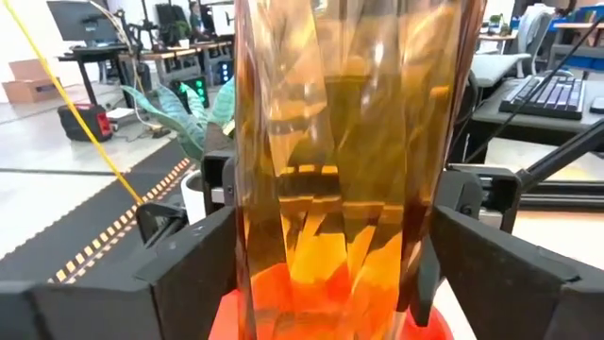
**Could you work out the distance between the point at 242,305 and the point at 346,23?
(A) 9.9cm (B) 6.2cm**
(A) 9.9cm

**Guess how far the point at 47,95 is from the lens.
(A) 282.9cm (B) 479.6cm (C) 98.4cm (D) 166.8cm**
(B) 479.6cm

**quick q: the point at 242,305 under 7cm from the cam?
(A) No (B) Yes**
(A) No

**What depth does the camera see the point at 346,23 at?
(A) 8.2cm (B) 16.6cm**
(A) 8.2cm

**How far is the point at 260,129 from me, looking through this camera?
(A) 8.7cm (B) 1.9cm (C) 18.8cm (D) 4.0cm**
(A) 8.7cm

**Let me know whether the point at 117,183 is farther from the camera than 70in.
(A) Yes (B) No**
(A) Yes

